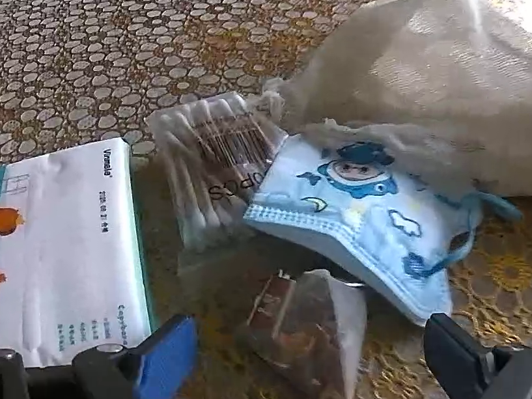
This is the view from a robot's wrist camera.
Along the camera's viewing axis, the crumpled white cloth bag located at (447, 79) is 8.5 inches out.
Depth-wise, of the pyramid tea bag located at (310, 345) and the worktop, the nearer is the pyramid tea bag.
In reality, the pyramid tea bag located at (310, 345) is 1.6 inches wide.
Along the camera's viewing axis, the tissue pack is 6.3 inches out.
